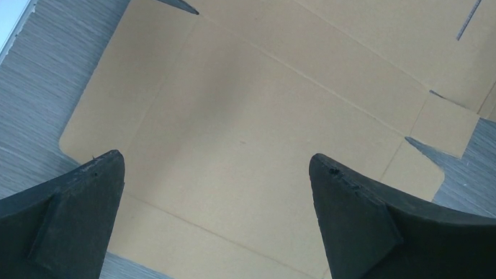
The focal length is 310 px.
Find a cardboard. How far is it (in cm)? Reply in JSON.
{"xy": [264, 82], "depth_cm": 30.8}
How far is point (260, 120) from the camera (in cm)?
31.2
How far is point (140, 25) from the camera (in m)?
0.28
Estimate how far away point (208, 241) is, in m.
0.32
